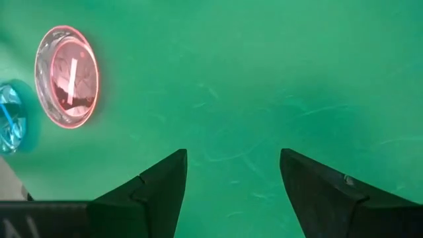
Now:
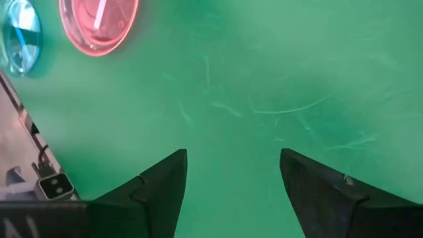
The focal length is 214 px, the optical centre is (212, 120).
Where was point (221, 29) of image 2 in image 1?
[168, 95]
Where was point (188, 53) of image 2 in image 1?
[146, 117]
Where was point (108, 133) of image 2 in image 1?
[94, 194]
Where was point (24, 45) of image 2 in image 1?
[12, 125]
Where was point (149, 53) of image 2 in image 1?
[115, 120]
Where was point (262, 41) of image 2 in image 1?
[200, 102]
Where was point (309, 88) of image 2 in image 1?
[245, 137]
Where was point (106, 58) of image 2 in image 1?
[82, 128]
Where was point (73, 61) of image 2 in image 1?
[55, 133]
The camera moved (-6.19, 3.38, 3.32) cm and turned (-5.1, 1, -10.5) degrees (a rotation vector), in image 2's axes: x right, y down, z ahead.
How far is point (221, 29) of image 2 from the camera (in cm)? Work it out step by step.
Match in image 1: (168, 95)
Lens distortion: small
Without the rotation = (168, 95) rotated by (5.1, -1, 10.5) degrees = (171, 67)
Shift in x = 171 − 221 = -50 px
Pixels from centre = 171 − 212 = -41 px
Depth = (focal length × move right − pixels from centre × move ahead) ÷ shift = (214 × (-6.19) − (-41) × 3.32) ÷ (-50) = (-1324.66 − (-136.12)) ÷ (-50) = -1188.54 ÷ (-50) = 23.8 cm
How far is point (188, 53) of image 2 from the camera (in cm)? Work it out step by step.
Match in image 1: (146, 117)
Lens distortion: small
Without the rotation = (146, 117) rotated by (5.1, -1, 10.5) degrees = (145, 85)
Shift in x = 145 − 188 = -43 px
Pixels from centre = 145 − 212 = -67 px
Depth = (focal length × move right − pixels from centre × move ahead) ÷ shift = (214 × (-6.19) − (-67) × 3.32) ÷ (-43) = (-1324.66 − (-222.44)) ÷ (-43) = -1102.22 ÷ (-43) = 25.6 cm
